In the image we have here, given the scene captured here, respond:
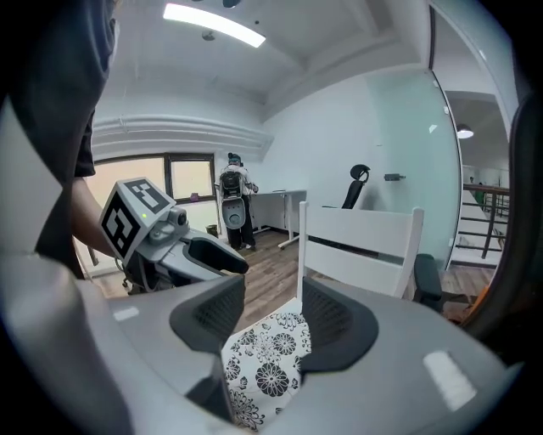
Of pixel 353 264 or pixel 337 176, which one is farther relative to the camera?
pixel 337 176

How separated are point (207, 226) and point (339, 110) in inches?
116.48

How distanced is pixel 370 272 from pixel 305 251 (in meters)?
0.234

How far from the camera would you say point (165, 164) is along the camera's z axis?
5.756 ft

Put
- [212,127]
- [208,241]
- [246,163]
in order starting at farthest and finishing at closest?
[246,163] → [212,127] → [208,241]

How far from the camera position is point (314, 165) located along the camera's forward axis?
6.230ft

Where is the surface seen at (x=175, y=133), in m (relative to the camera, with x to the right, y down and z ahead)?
(-1.605, -1.268, 1.500)

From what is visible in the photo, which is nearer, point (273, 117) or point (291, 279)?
point (291, 279)

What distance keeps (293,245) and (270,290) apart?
1.082 metres

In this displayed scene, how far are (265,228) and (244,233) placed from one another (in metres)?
1.084

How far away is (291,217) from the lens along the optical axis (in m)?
2.108

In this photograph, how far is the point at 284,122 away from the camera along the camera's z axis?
214.1cm

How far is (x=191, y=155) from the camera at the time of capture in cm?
202.8

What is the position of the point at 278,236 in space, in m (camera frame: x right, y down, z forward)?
(0.045, 0.466, 2.578)

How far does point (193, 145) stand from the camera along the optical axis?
1.886 m

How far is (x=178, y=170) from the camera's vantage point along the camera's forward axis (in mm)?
1944

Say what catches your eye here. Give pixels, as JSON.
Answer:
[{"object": "person", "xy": [247, 183]}]

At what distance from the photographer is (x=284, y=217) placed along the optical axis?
257.5cm
